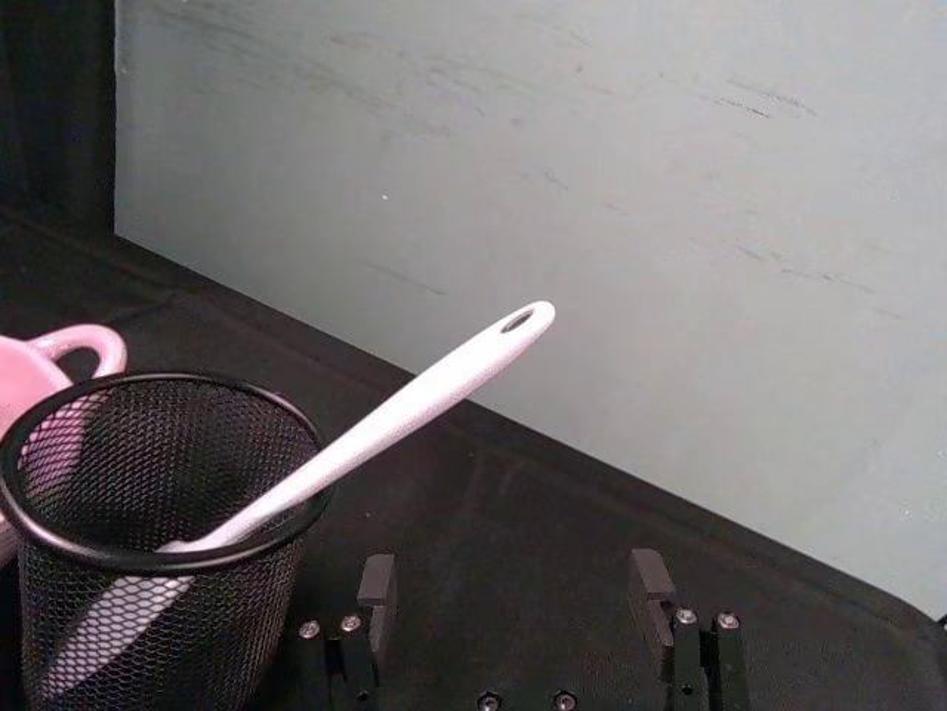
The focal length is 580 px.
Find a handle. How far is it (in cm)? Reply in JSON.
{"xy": [475, 362], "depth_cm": 16.4}
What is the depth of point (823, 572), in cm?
39.2
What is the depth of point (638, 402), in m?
0.739
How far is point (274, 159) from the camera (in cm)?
76.4
